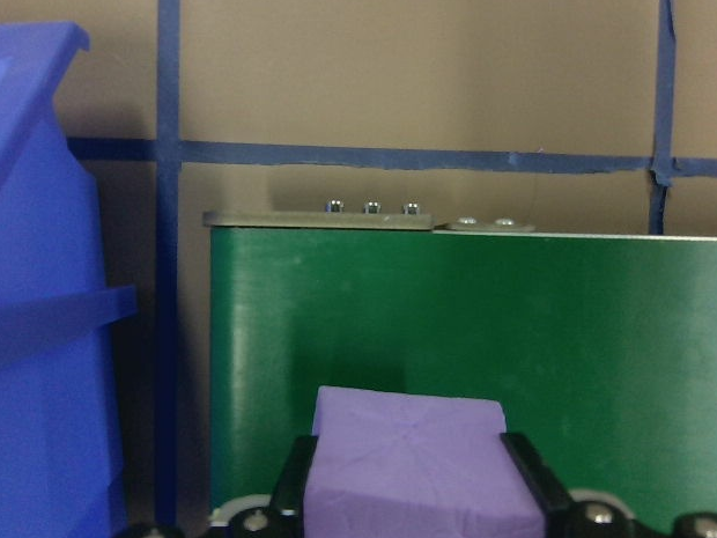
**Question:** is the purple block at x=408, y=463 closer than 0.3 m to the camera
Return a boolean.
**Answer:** true

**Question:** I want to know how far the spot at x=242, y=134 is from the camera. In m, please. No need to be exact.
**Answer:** 0.25

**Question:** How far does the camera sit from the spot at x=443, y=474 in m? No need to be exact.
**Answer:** 0.13

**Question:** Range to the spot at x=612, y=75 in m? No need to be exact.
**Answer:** 0.26

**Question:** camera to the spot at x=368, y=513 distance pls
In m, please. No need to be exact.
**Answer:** 0.12

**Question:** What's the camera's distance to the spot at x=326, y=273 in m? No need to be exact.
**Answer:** 0.19

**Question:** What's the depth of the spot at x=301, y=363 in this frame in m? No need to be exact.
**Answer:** 0.19

